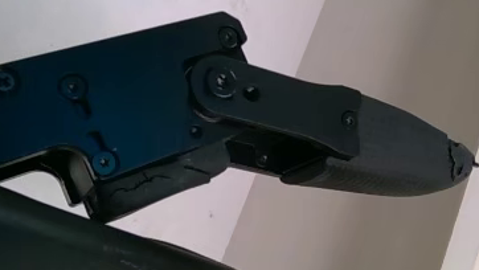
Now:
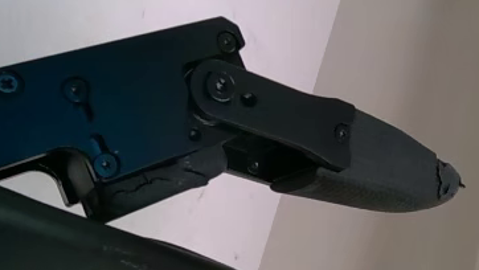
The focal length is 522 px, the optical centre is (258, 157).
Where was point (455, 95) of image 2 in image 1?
[442, 84]
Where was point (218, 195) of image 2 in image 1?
hidden
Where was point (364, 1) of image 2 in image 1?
out of view
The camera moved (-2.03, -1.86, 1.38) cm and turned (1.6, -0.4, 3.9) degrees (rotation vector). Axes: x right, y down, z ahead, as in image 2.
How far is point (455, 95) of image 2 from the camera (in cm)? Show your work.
In image 1: (442, 84)
Lens distortion: small
With the camera's turn undone = (442, 84) rotated by (-1.6, 0.4, -3.9) degrees = (440, 86)
Parallax in x = 440 - 455 = -15 px
Pixels from centre = 440 - 258 = 182 px
Depth = (focal length × move right - pixels from centre × move ahead) / parallax = (522 × (-2.03) - 182 × 1.38) / (-15) = (-1059.66 - 251.16) / (-15) = -1310.82 / (-15) = 87.4 cm
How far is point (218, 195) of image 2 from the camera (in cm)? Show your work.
In image 1: hidden, so can't triangulate
Estimated depth ≈ 52.1 cm
